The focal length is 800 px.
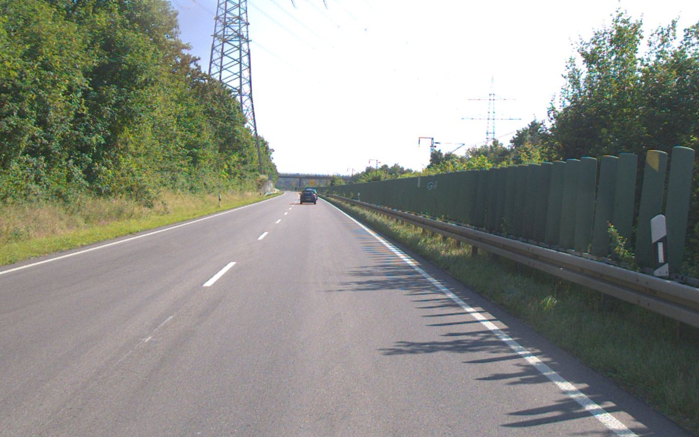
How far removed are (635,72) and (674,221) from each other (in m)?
9.04

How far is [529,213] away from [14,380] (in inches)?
356

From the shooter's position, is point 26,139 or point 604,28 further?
point 26,139

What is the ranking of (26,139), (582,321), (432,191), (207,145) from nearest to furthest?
(582,321) → (432,191) → (26,139) → (207,145)

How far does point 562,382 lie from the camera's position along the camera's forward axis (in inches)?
258

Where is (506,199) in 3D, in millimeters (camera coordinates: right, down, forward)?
(2941, -338, 15033)

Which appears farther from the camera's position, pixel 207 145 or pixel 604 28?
pixel 207 145

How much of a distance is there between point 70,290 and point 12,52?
12516 mm

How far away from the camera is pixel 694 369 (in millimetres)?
6612

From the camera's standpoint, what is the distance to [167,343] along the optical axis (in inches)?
313

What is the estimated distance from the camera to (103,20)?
34.6m

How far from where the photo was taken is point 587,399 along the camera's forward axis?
6.09m

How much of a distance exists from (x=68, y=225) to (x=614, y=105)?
707 inches

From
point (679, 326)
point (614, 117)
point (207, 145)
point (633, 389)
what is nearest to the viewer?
point (633, 389)

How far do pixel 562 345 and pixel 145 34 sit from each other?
3578 centimetres

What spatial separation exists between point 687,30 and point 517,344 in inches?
388

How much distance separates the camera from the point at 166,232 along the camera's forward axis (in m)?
27.6

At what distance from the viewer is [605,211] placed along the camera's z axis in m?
9.95

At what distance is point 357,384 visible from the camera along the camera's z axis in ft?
21.2

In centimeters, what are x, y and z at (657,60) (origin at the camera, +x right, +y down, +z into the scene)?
(585, -285, 1514)

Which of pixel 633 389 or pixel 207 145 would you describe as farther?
pixel 207 145

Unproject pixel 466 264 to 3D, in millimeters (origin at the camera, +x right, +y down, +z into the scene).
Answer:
(2185, 819, 15001)

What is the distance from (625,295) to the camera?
824 cm
